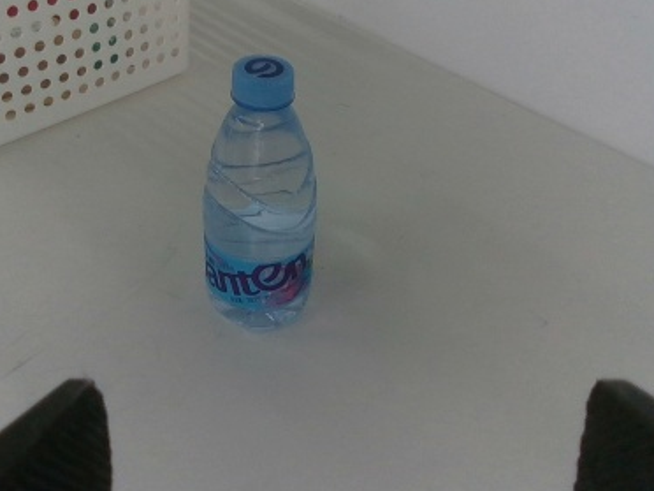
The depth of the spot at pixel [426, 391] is 45.0 centimeters.
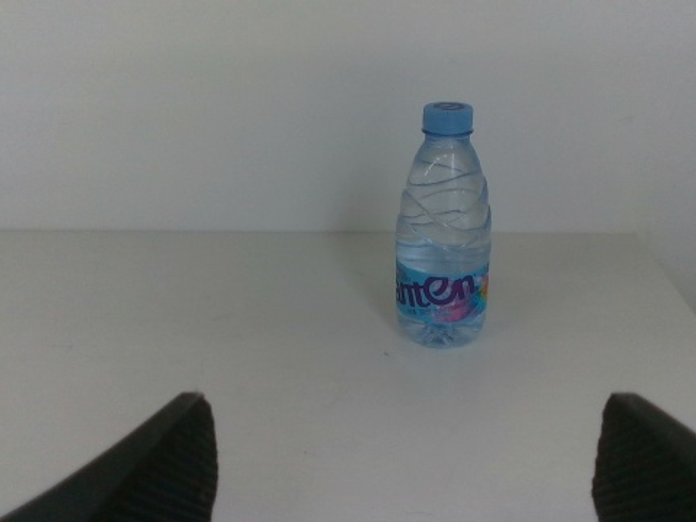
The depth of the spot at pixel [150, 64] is 59.3 centimeters.
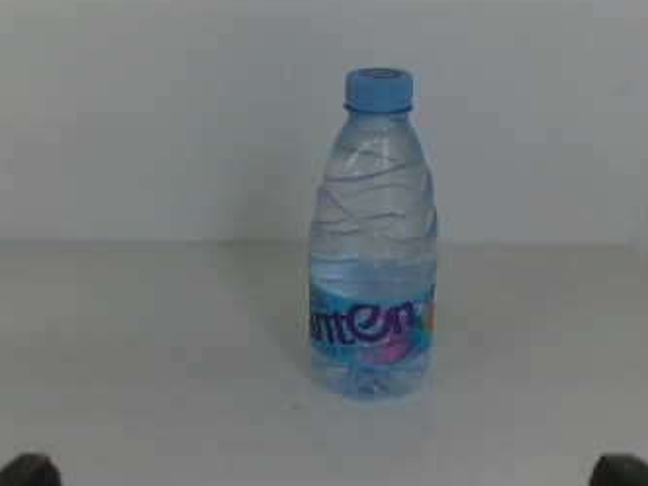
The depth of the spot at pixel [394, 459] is 41.3 centimeters.
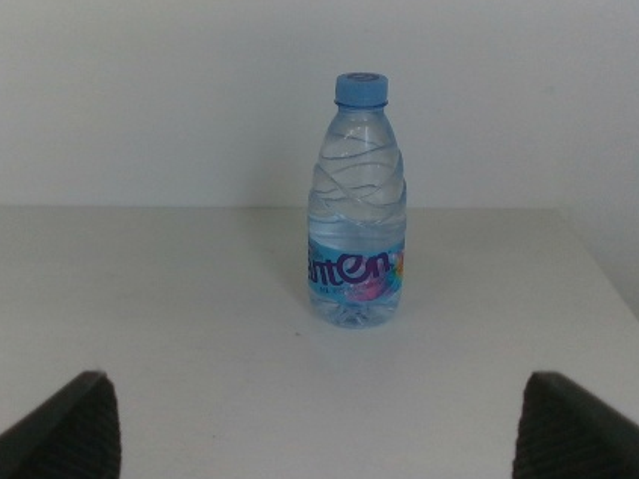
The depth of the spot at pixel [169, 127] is 61.5 centimeters.
